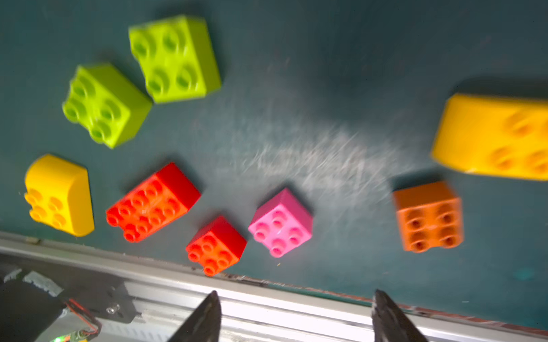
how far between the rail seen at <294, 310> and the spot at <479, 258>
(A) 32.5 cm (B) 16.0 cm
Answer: B
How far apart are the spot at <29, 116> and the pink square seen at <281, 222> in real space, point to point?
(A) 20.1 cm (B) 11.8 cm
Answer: A
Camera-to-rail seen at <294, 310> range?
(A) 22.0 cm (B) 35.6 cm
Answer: A
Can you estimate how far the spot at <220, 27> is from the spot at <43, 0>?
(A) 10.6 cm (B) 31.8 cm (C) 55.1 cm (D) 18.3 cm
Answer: A
